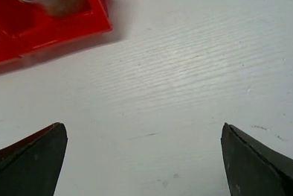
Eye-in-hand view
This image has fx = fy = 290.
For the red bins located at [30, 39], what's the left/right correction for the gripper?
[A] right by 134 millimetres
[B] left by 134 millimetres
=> B
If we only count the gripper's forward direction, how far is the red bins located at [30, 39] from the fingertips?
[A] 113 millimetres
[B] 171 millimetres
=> B
